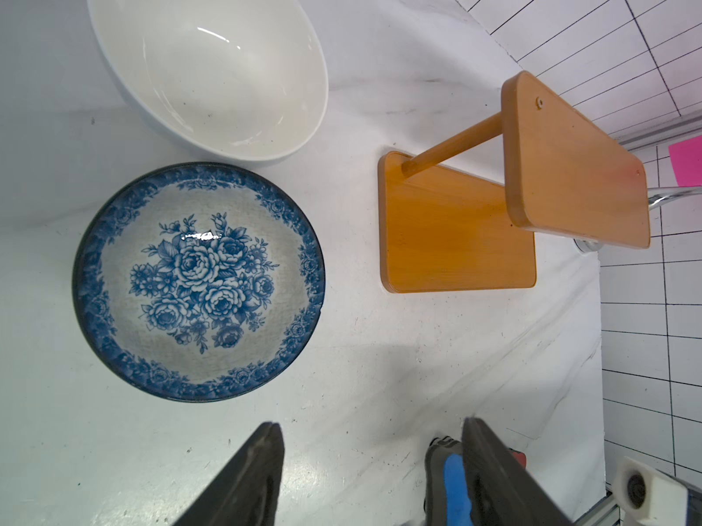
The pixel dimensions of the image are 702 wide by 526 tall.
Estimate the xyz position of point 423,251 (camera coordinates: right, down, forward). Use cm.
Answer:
(7.8, -1.2, 31.4)

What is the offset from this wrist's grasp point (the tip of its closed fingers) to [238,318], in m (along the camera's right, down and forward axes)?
(-0.081, -0.015, 0.111)

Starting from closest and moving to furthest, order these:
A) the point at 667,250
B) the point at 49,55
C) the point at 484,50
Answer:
the point at 49,55 → the point at 484,50 → the point at 667,250

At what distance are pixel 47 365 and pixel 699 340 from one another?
2.960 feet

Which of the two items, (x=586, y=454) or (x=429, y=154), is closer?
(x=429, y=154)

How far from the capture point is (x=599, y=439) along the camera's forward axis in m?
0.575

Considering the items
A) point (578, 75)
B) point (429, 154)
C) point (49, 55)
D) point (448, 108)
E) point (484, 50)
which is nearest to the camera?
point (49, 55)

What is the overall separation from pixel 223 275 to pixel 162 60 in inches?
5.50

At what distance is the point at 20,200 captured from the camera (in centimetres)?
16.3

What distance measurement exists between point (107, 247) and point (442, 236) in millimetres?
291

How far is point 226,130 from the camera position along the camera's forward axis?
21.6 cm

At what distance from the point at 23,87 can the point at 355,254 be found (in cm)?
22.8

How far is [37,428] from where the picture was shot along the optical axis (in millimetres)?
161

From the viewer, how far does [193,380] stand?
16.3cm

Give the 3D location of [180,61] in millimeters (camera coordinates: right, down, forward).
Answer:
(-116, -129, 207)

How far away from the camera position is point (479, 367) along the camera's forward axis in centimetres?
37.3

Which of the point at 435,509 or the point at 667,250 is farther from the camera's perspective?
the point at 667,250

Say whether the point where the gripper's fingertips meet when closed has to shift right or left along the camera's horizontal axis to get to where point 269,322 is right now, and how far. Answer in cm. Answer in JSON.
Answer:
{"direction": "left", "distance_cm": 6.0}

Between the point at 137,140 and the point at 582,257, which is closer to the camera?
the point at 137,140

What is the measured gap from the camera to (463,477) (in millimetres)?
289

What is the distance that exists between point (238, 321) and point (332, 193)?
5.15 inches

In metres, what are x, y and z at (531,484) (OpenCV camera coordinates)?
(0.041, 0.047, 0.065)

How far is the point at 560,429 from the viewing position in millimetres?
485

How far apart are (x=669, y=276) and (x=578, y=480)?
1.388ft

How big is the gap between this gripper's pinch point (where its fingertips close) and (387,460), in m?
0.231

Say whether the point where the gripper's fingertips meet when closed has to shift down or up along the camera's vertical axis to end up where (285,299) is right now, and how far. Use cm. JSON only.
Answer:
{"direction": "up", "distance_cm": 2.7}

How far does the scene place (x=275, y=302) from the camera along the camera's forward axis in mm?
212
